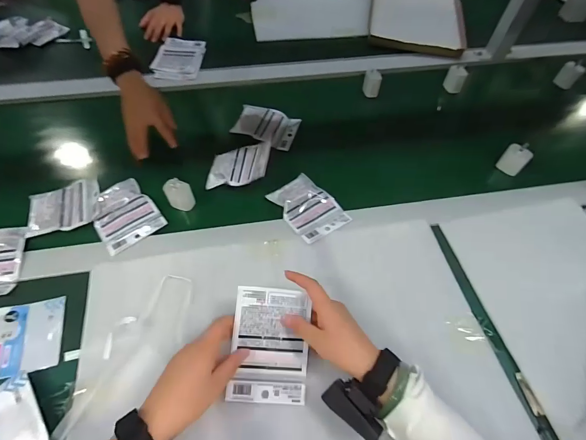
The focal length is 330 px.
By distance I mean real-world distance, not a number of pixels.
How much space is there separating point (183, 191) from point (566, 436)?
75.0 centimetres

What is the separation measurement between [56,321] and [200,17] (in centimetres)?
112.0

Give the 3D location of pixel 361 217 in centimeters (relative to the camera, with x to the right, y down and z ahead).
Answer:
(11.7, -0.4, 56.8)

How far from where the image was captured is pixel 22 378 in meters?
0.41

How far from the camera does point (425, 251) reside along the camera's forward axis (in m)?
0.53

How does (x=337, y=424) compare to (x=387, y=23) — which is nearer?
(x=337, y=424)

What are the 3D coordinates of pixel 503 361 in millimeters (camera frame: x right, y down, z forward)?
(283, 191, 446)

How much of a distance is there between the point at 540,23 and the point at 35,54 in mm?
1558

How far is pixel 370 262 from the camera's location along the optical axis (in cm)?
53.9

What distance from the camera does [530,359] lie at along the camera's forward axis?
1.928 ft

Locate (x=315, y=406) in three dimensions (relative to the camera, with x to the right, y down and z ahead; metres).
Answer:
(0.028, 0.232, 0.410)

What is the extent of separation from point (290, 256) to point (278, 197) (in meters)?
0.11

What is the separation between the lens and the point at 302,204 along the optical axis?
578 mm

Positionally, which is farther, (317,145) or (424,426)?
(317,145)

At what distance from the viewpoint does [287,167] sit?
873mm

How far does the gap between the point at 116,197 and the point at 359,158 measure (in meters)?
0.53

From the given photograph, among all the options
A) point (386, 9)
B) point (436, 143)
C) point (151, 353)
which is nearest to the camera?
point (151, 353)

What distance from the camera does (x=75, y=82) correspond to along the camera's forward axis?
2.729 ft

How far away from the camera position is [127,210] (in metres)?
0.57

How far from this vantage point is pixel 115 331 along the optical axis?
1.474 ft

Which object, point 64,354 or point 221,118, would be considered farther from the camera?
point 221,118

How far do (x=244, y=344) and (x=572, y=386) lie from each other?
51.8 cm

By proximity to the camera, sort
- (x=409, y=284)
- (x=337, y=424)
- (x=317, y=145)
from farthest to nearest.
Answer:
(x=317, y=145) → (x=409, y=284) → (x=337, y=424)
